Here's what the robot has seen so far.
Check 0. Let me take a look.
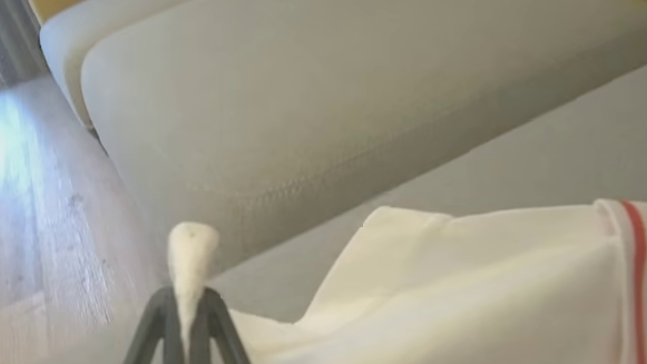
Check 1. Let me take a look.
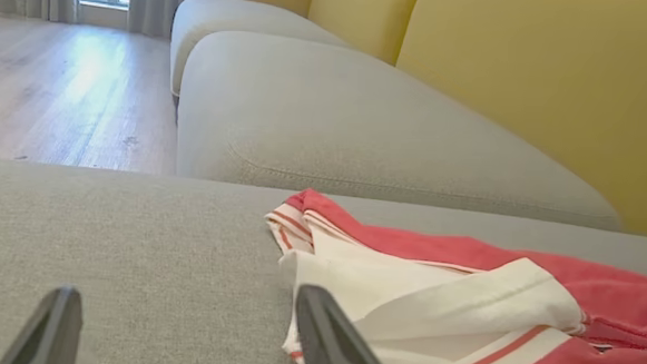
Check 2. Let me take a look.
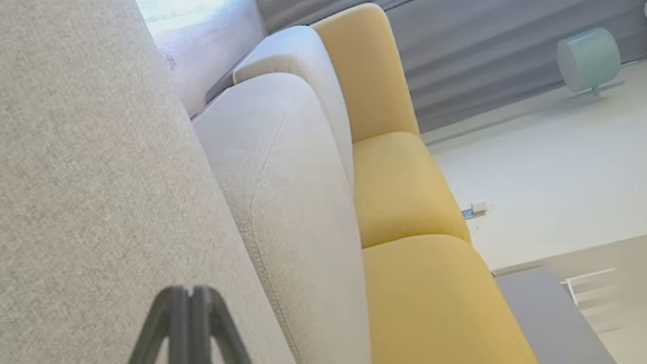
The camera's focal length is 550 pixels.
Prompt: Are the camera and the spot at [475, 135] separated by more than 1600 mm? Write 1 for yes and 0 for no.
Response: 1

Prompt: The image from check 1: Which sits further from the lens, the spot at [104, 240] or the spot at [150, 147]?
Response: the spot at [150, 147]

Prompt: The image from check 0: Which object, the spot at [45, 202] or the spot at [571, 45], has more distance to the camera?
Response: the spot at [45, 202]

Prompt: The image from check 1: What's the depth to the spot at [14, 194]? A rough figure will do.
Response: 342 mm

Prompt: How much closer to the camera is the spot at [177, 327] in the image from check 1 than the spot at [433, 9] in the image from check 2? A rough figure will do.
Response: 3449 mm

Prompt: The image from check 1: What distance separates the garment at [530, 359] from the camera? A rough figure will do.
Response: 276 mm

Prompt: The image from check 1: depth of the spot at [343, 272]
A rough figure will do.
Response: 297 mm

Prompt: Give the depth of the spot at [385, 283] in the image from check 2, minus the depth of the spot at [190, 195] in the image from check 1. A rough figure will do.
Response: 1163 mm

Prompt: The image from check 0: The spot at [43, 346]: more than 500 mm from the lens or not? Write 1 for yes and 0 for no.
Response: 1

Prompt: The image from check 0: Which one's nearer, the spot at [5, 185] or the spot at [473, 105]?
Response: the spot at [473, 105]

